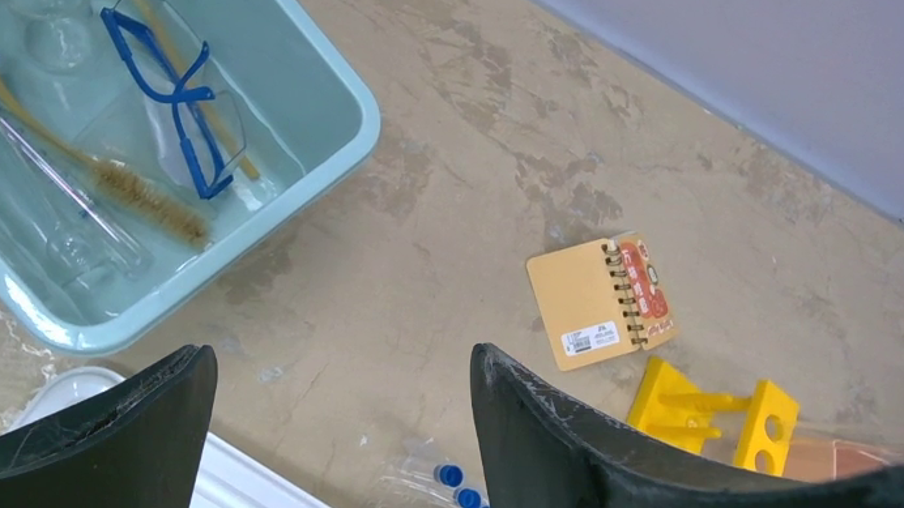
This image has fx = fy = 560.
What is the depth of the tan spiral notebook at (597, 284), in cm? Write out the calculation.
Actual size: about 10.2 cm
Edges: (586, 243), (618, 354)
Size in pixels = sqrt((618 - 586)^2 + (354 - 243)^2) = 116 px
Depth = focal length * actual size / size in pixels = 560 * 10.2 / 116 = 49.2 cm
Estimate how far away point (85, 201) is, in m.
0.385
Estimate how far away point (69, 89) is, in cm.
40.4
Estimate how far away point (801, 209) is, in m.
0.666
